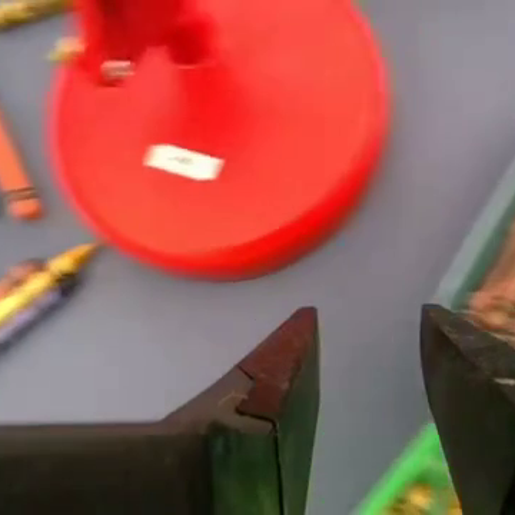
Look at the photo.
Along the gripper's pointing direction, the yellow crayon located at <65, 265> lies ahead of the fingertips by 3.7 inches.
The lateral correction needed for the yellow crayon located at <65, 265> is to the left.
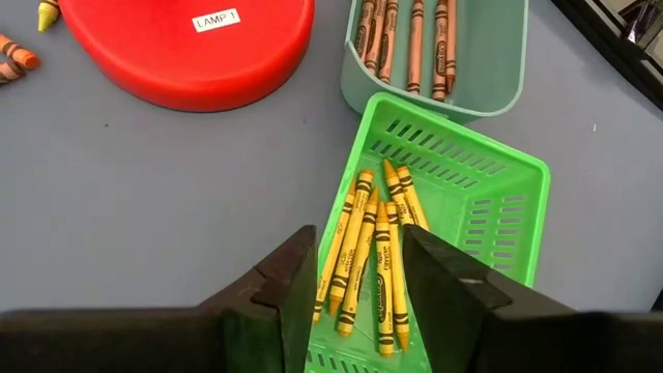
Along the gripper's pointing direction, the yellow crayon located at <350, 302> lies ahead of the fingertips by 2.6 inches.
The lateral correction needed for the green basket located at <482, 182> is to the right.
